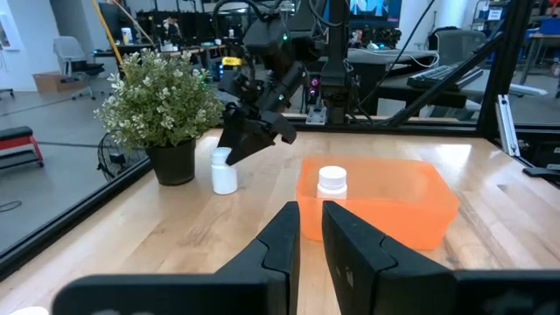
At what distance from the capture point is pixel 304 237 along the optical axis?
36.1 centimetres

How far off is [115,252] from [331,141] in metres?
0.483

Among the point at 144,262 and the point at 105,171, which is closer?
the point at 144,262

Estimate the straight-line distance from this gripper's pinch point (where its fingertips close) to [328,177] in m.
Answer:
0.254

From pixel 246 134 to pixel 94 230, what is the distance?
24.4 cm

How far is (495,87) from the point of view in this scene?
2.044ft

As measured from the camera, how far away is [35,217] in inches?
63.27

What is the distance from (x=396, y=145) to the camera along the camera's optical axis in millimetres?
633

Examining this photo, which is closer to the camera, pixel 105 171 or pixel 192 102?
pixel 192 102

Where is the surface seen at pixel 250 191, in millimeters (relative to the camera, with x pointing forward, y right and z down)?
(466, -52, 50)

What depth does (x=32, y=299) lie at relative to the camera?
0.914 ft

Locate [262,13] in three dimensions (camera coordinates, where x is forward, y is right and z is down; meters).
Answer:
(0.408, -0.028, -0.213)

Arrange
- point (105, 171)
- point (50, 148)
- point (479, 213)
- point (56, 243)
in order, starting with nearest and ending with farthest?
point (56, 243) < point (479, 213) < point (105, 171) < point (50, 148)

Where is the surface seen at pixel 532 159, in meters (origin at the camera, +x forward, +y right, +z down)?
(0.670, 0.598, -0.003)

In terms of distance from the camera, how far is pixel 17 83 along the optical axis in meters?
4.074

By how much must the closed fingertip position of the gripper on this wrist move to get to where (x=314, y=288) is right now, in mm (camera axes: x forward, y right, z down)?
(179, 23, 111)

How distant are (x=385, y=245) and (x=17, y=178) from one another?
2.786 metres

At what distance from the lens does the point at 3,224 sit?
5.100ft

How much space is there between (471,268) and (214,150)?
37.0 cm

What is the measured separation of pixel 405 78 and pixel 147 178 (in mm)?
948

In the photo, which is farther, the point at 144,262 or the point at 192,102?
the point at 192,102

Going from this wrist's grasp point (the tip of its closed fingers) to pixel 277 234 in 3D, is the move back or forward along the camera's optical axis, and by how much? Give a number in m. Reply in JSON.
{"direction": "back", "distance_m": 0.033}

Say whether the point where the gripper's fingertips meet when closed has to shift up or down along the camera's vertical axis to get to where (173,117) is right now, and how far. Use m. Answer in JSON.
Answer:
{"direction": "up", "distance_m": 0.080}

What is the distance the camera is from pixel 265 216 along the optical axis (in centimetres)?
40.0

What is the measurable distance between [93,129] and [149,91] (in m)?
3.246

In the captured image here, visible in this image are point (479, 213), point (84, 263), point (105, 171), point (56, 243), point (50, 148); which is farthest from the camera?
point (50, 148)

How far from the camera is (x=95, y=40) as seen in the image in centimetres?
440.0
